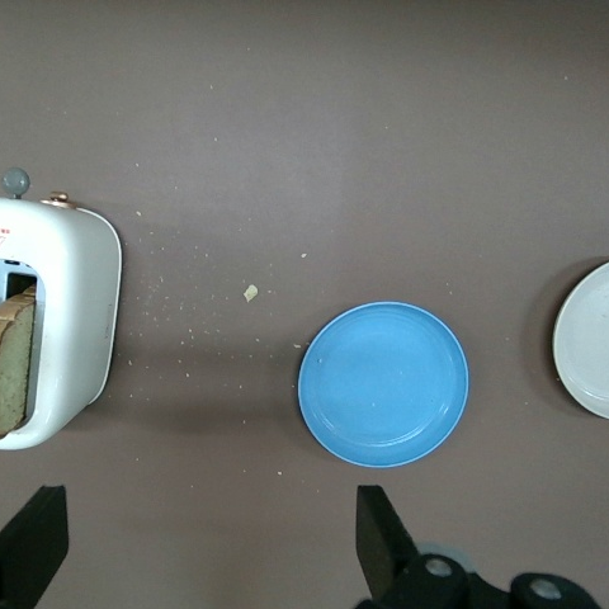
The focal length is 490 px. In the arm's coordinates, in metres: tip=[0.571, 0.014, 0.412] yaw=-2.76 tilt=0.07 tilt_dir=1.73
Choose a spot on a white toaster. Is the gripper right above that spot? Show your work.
White toaster: at (15, 244)
Where the gripper would land: (240, 308)
Gap right in the image ~ -0.184 m
Gap up in the image ~ 0.084 m
Image right, in the arm's axes = (cos(yaw), sin(yaw)) = (cos(-2.76), sin(-2.76)) = (-0.928, -0.372)
Image up, in the arm's axes = (-sin(yaw), cos(yaw)) = (0.372, -0.928)
Move = gap right * image right + gap up * image up = -0.184 * (-0.928, -0.372) + 0.084 * (0.372, -0.928) = (0.202, -0.010) m
Goal = tip + move = (0.571, 0.014) + (0.202, -0.010) = (0.773, 0.004) m
Distance to move = sqrt(0.202**2 + (-0.010)**2) = 0.202 m
Lined up (within 0.02 m)? 0.202 >= 0.02, so no
